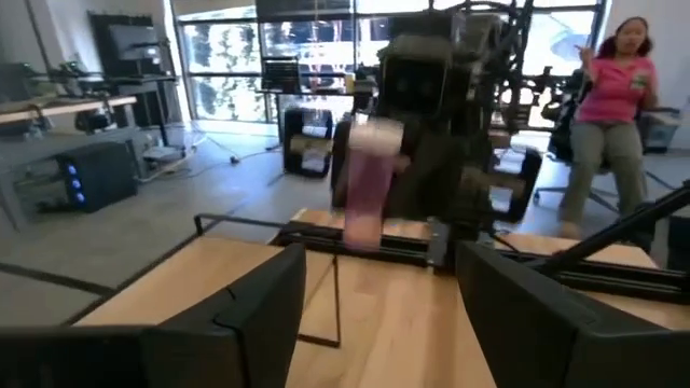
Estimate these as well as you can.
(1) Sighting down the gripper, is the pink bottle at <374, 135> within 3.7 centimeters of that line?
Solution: yep
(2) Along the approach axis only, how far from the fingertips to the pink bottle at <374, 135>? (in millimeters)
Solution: 79 millimeters
